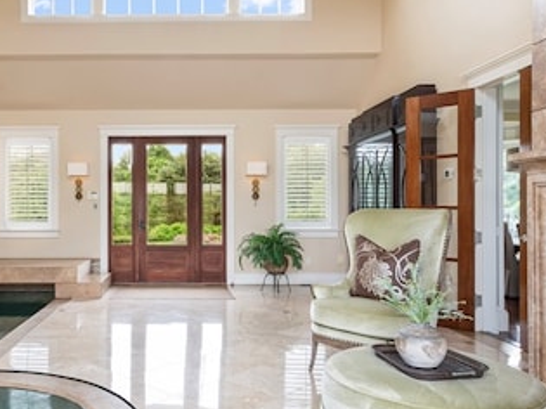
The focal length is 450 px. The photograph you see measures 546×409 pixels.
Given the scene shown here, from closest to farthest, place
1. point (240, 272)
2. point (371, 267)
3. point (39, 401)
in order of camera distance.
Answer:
point (39, 401) < point (371, 267) < point (240, 272)

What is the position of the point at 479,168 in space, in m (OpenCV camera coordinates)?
(1.78, -0.32, 4.70)

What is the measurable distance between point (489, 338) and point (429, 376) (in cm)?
264

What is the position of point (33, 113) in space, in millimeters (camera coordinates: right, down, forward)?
(-3683, -1410, 6288)

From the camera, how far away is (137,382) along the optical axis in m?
2.83

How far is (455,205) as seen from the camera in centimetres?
480

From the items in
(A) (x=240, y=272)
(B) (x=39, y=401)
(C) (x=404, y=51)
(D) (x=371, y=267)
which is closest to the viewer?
(B) (x=39, y=401)

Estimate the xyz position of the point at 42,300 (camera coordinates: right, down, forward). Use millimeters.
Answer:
(-3055, 1281, 5408)

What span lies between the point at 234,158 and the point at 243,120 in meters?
0.60

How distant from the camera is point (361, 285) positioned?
3.52 m

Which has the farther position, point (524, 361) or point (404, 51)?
point (404, 51)

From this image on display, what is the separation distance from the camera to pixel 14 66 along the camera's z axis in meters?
5.66

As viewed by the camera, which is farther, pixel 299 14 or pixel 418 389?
pixel 299 14

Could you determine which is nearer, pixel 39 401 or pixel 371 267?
pixel 39 401

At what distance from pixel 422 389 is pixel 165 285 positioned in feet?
17.3

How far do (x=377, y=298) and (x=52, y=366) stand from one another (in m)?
2.37

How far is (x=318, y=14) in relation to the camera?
638 cm

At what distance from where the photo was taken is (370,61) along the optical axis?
666cm

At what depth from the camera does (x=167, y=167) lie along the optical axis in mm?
6777

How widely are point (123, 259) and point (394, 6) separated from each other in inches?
197

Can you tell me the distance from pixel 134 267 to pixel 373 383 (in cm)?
535

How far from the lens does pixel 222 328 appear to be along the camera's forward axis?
171 inches

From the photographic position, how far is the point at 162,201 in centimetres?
678
